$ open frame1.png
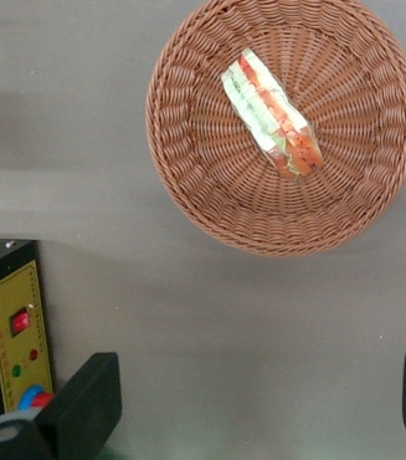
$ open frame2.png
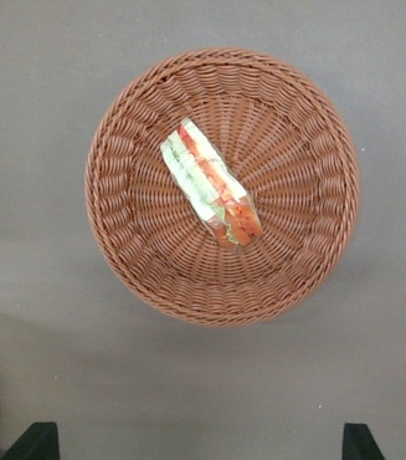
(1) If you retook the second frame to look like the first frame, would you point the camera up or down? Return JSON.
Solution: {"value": "down"}
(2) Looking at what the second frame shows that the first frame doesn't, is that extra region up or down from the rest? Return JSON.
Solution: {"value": "up"}
